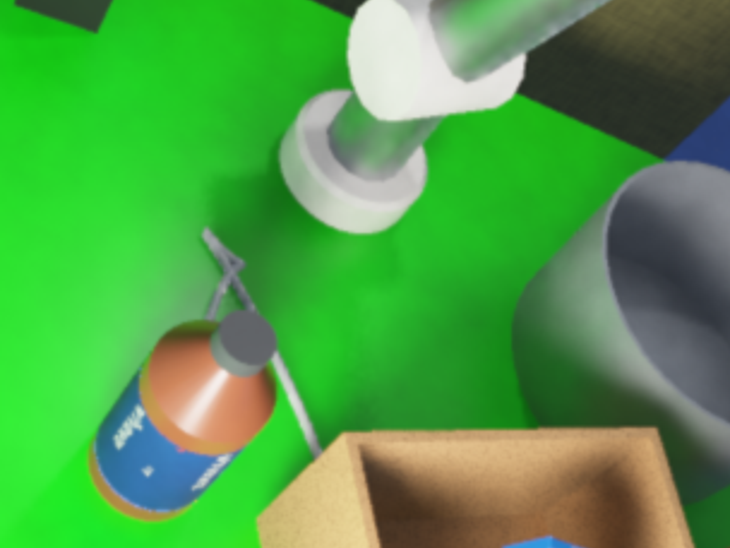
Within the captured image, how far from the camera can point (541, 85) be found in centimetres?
137.6

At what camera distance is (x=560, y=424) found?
3.120 feet

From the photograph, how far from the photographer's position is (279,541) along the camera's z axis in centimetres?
81.4

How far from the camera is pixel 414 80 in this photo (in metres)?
0.856

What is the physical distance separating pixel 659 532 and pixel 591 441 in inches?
2.57

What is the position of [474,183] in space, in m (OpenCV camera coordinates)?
(0.077, -0.063, 1.050)

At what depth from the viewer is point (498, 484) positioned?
33.78 inches

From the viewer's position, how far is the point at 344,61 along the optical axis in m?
1.055

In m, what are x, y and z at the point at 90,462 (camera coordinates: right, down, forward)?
(-0.150, 0.103, 0.811)

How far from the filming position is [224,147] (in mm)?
968

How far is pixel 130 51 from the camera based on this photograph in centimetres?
97.4

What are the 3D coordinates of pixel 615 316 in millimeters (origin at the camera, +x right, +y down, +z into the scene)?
(149, 25, 887)

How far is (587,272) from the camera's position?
36.06 inches
